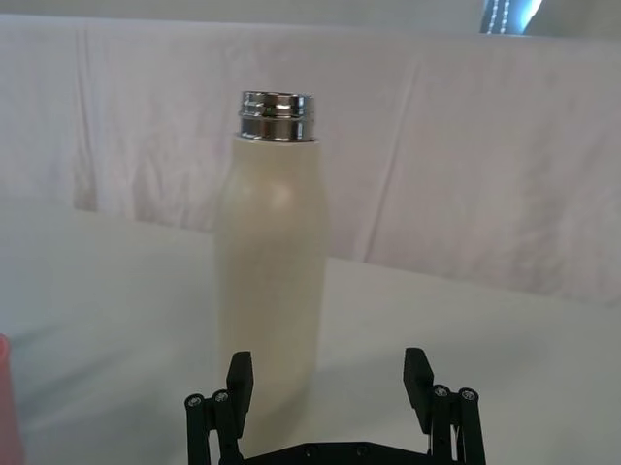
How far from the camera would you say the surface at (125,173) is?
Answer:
689 mm.
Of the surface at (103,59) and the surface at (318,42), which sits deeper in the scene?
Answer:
The surface at (103,59).
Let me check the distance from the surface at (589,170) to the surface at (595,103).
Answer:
82 mm.
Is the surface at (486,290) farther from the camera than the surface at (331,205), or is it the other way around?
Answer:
The surface at (331,205).
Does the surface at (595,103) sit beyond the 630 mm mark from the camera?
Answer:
No.
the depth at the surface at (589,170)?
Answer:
484 mm.
